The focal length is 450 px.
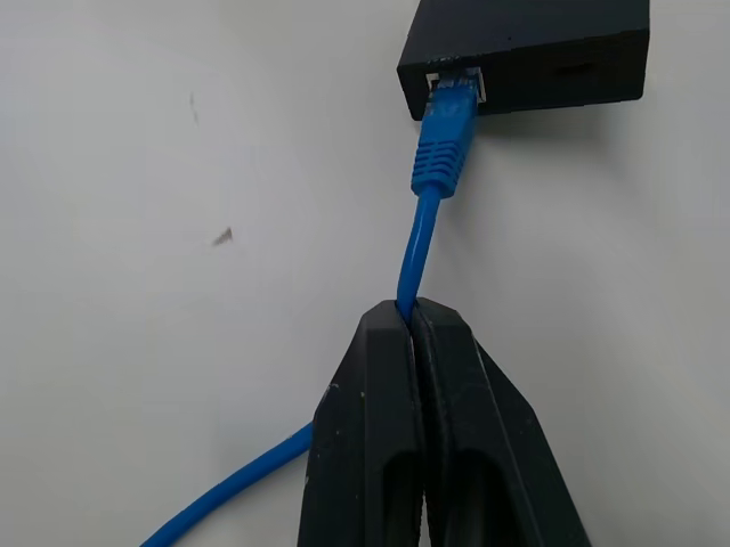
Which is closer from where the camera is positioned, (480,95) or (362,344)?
(362,344)

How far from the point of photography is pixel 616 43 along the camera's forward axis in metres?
0.103

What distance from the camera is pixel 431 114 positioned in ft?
0.383

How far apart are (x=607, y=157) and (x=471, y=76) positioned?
4.5 cm

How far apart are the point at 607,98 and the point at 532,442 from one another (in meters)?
0.093

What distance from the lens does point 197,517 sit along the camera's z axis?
103 mm

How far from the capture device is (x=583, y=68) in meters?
0.109

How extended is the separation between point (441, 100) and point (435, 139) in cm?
1.3

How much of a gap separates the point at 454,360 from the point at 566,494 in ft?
0.075

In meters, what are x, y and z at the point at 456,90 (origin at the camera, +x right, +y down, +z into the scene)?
(0.025, -0.048, 0.118)

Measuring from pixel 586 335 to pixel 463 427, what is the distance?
6.3 cm

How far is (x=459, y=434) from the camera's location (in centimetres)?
6.0

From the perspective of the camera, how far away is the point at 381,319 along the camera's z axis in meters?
0.081

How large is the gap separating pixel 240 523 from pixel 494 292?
0.082m

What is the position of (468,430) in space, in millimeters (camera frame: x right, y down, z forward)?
(14, 21, 60)

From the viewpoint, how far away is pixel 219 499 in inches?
4.07

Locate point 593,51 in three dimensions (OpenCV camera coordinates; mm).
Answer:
(55, -53, 105)

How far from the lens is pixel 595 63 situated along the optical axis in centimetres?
10.7

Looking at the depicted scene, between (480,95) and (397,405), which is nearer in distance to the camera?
(397,405)

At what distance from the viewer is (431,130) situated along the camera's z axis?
0.114 m

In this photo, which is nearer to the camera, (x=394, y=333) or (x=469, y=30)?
(x=394, y=333)
